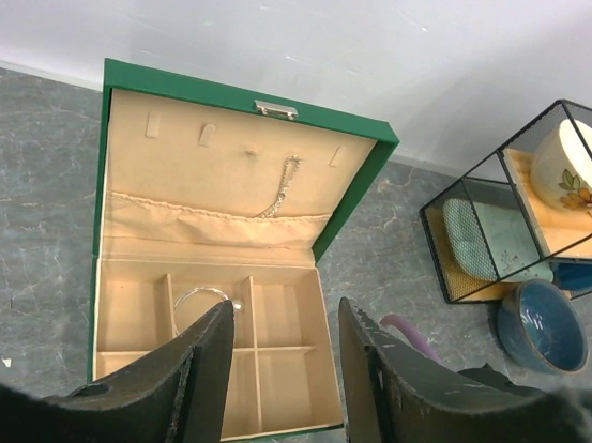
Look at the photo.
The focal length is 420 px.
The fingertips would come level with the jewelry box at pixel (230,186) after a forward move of 8 in.
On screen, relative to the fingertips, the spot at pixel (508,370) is lower.
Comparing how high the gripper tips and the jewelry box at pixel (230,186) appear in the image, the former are lower.
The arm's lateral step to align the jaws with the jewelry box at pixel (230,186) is 2 in to the left.
